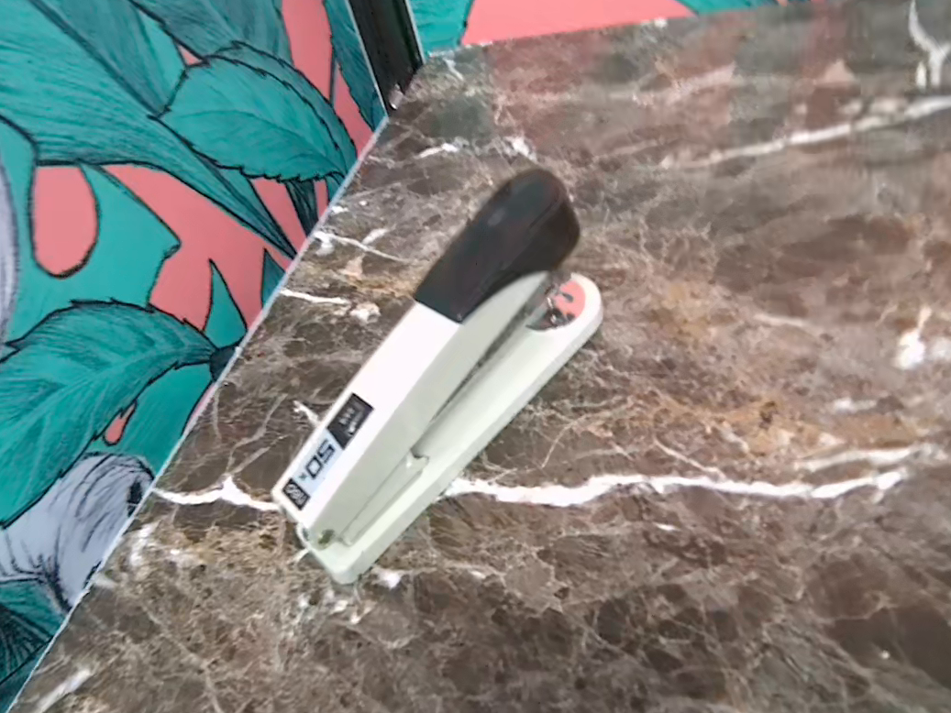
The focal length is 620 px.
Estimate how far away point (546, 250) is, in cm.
21.6
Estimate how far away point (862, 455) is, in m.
0.194
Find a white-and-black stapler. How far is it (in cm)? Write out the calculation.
Location: (497, 321)
Endpoints: (295, 523), (578, 227)
Size in the image = √((578 − 295)² + (523 − 227)²) = 410 px
True size ≈ 13.9 cm
Depth = focal length × true size ÷ size in the image = 620 × 13.9 ÷ 410 = 21.0 cm
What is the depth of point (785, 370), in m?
0.218
